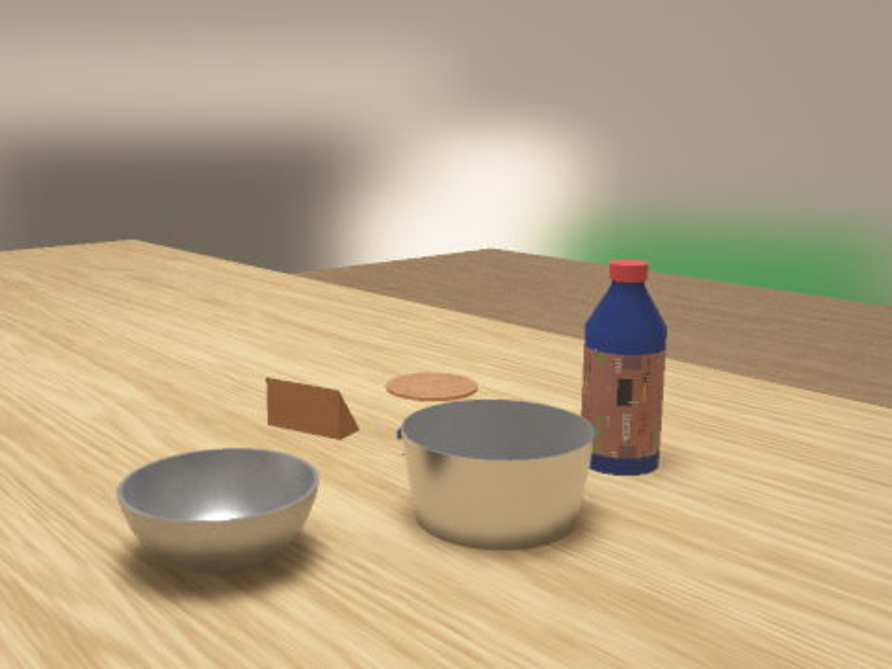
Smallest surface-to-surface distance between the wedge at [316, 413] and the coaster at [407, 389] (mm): 105
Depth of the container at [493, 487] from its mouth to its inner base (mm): 64
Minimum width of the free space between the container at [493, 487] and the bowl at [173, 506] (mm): 65
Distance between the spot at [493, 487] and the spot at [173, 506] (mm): 220
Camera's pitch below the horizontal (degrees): 13
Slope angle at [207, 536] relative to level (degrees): 75
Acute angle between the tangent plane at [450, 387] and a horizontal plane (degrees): 1
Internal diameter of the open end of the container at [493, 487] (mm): 134
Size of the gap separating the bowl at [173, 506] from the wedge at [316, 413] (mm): 169
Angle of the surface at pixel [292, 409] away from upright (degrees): 0
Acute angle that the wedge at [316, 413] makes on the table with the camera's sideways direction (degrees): 29
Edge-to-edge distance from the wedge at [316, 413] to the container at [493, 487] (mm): 137
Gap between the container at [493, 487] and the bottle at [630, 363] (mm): 56
